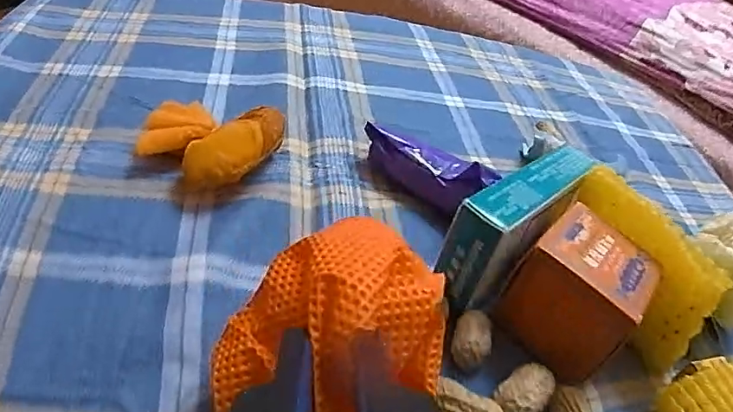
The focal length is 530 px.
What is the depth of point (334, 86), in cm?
32.4
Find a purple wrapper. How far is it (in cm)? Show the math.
Pixel: (425, 170)
Endpoints: (414, 199), (434, 148)
Size in the image = √((434 - 414)² + (199 - 148)²) = 55 px
True size ≈ 2.6 cm
Distance from the camera = focal length × true size / size in the image = 530 × 2.6 / 55 = 25.1 cm
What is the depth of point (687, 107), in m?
0.712
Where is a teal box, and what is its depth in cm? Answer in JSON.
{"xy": [511, 214], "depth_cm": 18.2}
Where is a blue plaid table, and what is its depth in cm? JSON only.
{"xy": [44, 283], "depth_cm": 17.8}
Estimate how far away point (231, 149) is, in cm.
22.2
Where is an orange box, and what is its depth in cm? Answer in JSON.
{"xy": [581, 302], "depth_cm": 17.4}
